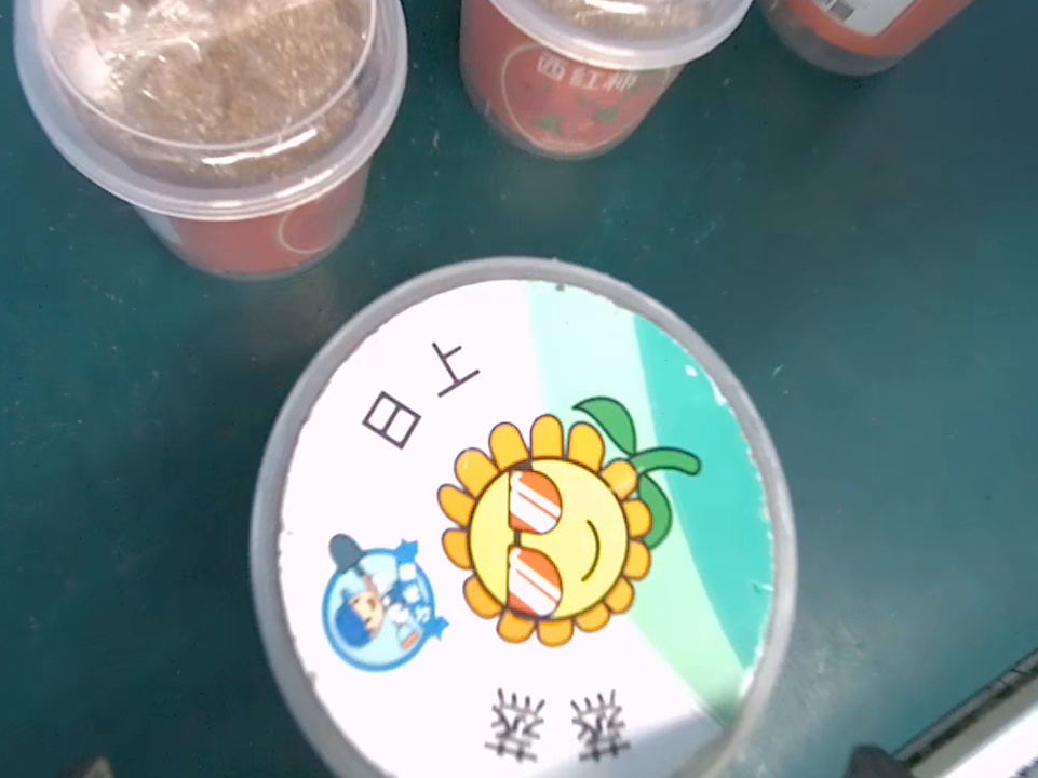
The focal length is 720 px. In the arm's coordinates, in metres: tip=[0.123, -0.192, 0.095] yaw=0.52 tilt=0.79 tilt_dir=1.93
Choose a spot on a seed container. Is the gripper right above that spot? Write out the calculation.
Seed container: at (520, 545)
Going straight down, the gripper lands at: (476, 754)
Offset right in the image ≈ 0.006 m
Offset up in the image ≈ 0.025 m
Image right, in the arm's axes = (cos(yaw), sin(yaw)) = (cos(0.52), sin(0.52)) = (0.868, 0.497)
Image up, in the arm's axes = (-sin(yaw), cos(yaw)) = (-0.497, 0.868)
Move = offset right × image right + offset up × image up = 0.006 × (0.868, 0.497) + 0.025 × (-0.497, 0.868) = (-0.007, 0.025) m
Goal = tip + move = (0.123, -0.192) + (-0.007, 0.025) = (0.116, -0.167) m
Distance to move = √((-0.007)² + 0.025²) = 0.026 m
Lined up (within 0.02 m)? 0.026 ≥ 0.02, so no
